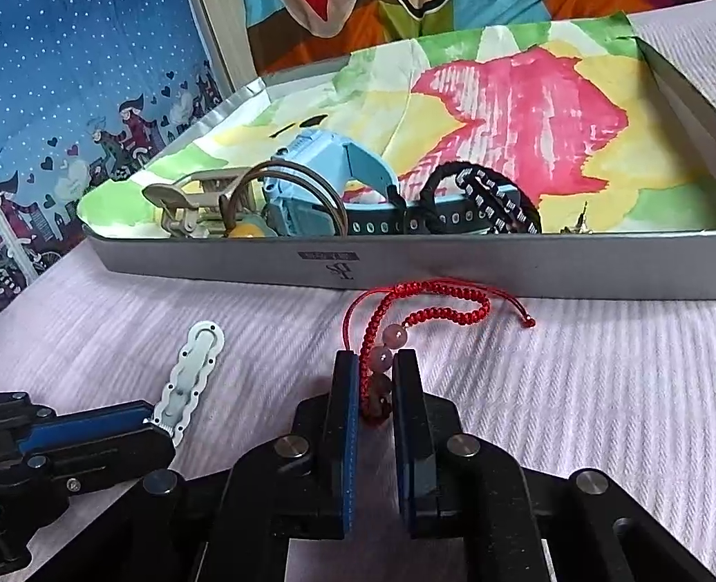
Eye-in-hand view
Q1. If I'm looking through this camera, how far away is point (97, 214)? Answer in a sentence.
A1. That's 0.231m.

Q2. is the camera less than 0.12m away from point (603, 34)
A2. no

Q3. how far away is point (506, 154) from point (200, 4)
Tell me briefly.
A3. Somewhere around 1.240m.

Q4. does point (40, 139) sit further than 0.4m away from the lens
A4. yes

